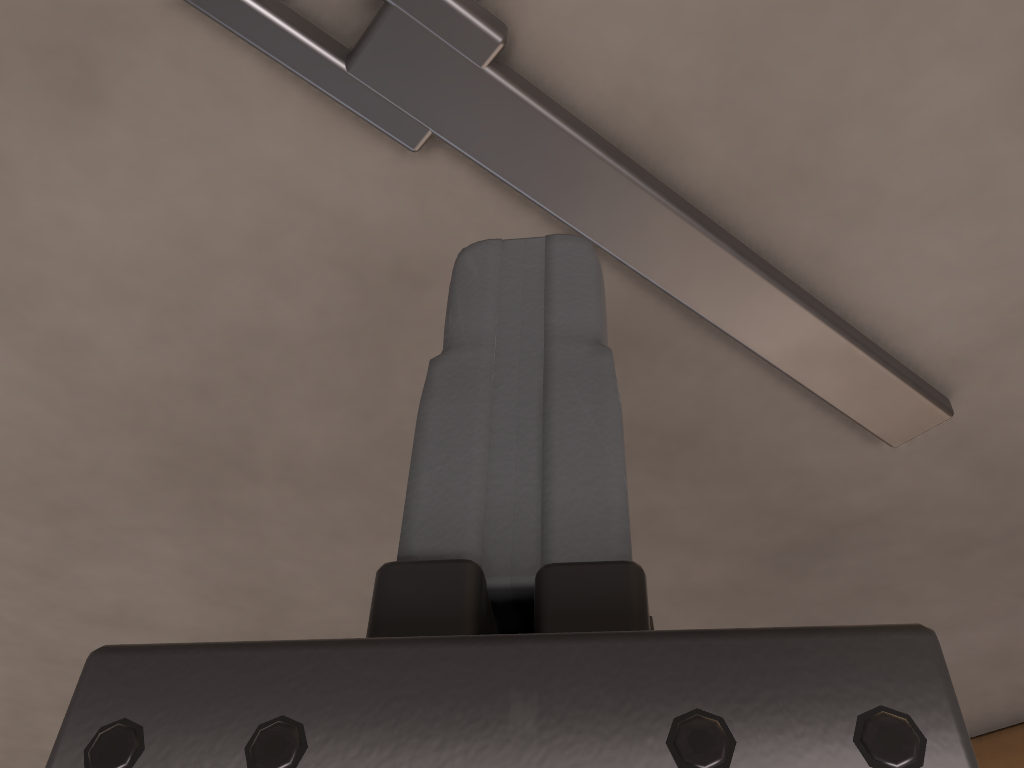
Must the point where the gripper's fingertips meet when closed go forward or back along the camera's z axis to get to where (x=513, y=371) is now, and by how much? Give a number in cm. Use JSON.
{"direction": "back", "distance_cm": 2.4}

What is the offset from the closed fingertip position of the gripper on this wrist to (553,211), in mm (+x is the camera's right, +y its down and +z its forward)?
(7, -27, 85)

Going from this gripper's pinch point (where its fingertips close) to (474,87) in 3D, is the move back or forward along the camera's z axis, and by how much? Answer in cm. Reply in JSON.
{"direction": "forward", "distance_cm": 6.2}

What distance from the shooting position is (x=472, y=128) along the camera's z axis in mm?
199

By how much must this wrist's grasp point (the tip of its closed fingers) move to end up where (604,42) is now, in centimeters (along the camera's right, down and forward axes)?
(1.7, -5.9, 6.2)

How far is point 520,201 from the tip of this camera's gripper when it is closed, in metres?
0.098

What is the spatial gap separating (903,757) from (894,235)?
19.1 cm

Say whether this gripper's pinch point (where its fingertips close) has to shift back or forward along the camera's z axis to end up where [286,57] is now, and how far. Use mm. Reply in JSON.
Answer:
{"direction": "forward", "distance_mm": 59}

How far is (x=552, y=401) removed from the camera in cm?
10.0

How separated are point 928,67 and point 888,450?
0.447 feet

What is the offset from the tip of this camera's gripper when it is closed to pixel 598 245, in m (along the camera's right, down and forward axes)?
(0.019, -0.020, 0.093)

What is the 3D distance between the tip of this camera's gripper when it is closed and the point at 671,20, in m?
0.090

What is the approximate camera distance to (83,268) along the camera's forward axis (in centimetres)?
24.5

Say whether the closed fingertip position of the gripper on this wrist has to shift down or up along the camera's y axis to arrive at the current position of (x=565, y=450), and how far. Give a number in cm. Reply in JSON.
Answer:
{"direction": "down", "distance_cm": 2.2}

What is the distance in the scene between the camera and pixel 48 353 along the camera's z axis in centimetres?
27.1

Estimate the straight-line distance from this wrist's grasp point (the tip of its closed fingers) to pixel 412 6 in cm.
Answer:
8.2

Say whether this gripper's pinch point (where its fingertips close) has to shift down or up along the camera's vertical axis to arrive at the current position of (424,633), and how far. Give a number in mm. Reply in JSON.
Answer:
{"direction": "down", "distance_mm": 38}

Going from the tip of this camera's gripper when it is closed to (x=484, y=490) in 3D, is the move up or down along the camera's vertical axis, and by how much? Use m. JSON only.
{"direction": "down", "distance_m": 0.026}

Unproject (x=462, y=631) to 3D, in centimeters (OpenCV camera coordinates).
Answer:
(-0.4, 2.2, 8.0)

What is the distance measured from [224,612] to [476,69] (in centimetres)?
28.7
